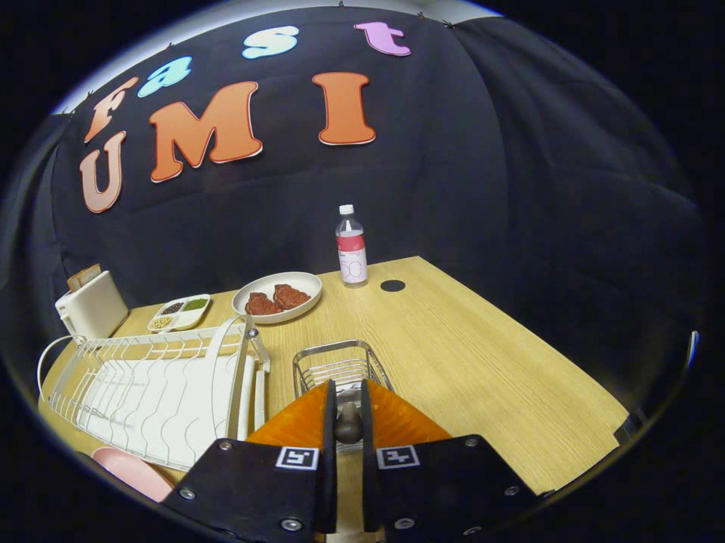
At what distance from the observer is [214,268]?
0.610m

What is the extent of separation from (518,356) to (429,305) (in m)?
0.191

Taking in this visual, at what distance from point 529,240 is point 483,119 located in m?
0.464

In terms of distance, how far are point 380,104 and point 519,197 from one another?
1.706 ft

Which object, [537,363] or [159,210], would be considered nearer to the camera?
[537,363]

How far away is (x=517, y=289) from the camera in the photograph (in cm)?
72.5

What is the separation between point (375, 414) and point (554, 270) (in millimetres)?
760

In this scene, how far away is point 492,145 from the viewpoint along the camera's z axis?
594mm

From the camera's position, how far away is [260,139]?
512 mm

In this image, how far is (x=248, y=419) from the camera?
0.202m

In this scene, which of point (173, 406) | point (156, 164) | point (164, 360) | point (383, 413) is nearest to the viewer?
point (383, 413)

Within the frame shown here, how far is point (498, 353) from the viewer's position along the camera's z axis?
27.5 cm

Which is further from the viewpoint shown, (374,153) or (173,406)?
(374,153)

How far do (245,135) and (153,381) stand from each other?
0.658m

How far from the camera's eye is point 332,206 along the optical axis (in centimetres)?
63.0

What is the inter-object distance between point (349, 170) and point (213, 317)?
52.7cm

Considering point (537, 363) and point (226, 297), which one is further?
point (226, 297)

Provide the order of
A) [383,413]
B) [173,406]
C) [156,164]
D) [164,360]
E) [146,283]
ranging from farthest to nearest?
[146,283] > [156,164] > [164,360] > [173,406] > [383,413]

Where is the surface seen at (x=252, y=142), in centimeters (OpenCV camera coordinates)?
(-27.4, -38.9, 50.9)

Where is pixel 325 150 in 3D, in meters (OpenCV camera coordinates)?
(-0.089, -0.364, 0.568)

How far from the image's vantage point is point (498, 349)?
281 mm

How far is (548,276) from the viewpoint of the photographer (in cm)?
60.5

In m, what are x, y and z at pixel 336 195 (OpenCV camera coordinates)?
(-0.066, -0.230, 0.622)
